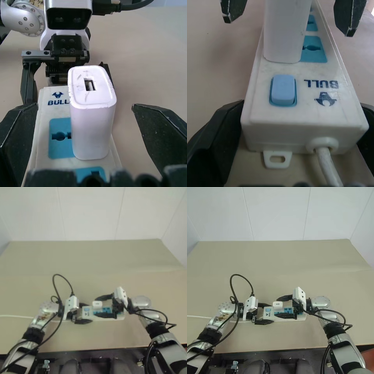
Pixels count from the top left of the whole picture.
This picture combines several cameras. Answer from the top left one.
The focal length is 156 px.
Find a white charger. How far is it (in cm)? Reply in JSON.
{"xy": [90, 112], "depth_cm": 8.1}
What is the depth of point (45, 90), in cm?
16.6
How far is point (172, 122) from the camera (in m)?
0.068
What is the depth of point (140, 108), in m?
0.095
